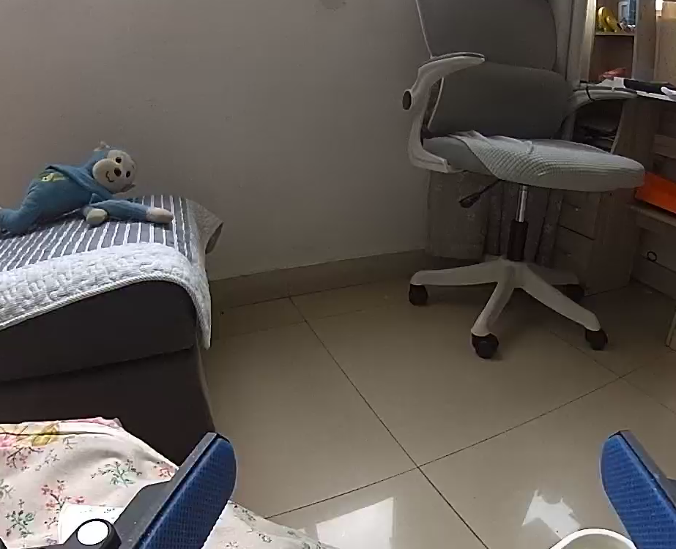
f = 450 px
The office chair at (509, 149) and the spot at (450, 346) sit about 0.499 m from each other.
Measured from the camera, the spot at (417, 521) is 0.613 m away.
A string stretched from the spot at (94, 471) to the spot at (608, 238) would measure 1.500 m.
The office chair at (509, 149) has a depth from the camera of 0.845 m.
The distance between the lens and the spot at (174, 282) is 0.579 m.
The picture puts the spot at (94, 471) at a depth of 0.379 m.
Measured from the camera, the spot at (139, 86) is 1.010 m away.
